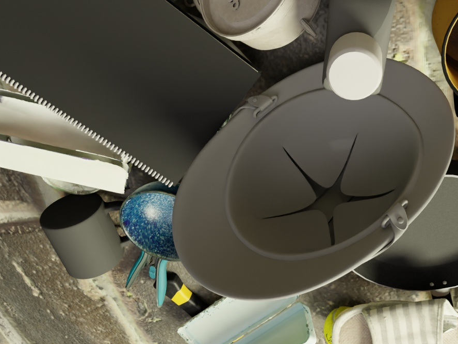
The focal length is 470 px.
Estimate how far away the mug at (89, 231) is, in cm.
62.8
